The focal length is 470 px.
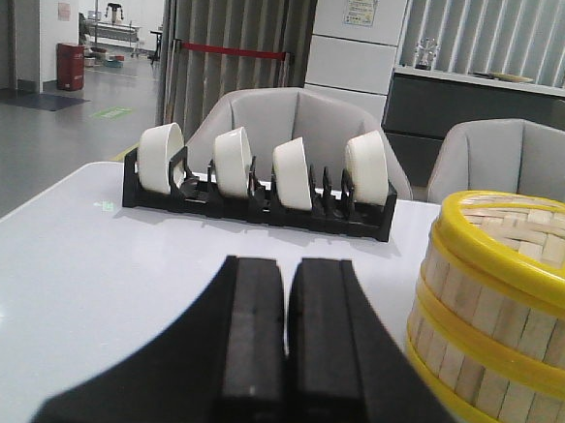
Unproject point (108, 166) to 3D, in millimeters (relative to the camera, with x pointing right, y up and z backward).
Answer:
(-318, 83, -869)

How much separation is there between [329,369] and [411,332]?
1.326 feet

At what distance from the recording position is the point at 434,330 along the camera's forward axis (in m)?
0.409

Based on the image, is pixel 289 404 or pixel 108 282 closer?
pixel 289 404

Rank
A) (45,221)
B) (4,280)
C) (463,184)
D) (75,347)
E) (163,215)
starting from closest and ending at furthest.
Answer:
(75,347)
(4,280)
(45,221)
(163,215)
(463,184)

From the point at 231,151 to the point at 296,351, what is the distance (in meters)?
0.621

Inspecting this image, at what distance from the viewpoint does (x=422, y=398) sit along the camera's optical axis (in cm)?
7.4

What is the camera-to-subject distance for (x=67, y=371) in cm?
38.3

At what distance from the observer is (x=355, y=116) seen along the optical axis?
1.040 meters

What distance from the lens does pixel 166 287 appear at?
516mm

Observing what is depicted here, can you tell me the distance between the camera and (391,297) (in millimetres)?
566

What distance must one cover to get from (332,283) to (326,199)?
67.6 cm

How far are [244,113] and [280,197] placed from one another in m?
0.384

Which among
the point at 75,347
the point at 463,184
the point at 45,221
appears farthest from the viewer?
the point at 463,184

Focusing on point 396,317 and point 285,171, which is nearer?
point 396,317

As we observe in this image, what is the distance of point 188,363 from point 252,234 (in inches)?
23.69

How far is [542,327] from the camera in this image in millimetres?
335

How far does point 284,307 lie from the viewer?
9.8 centimetres

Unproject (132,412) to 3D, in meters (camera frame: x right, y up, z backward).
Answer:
(-0.020, -0.026, -0.064)

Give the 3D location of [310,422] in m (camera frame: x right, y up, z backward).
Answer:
(0.004, -0.032, -0.074)

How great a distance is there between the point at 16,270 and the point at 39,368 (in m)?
0.166

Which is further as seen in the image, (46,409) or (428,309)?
(428,309)

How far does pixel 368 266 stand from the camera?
0.635 m
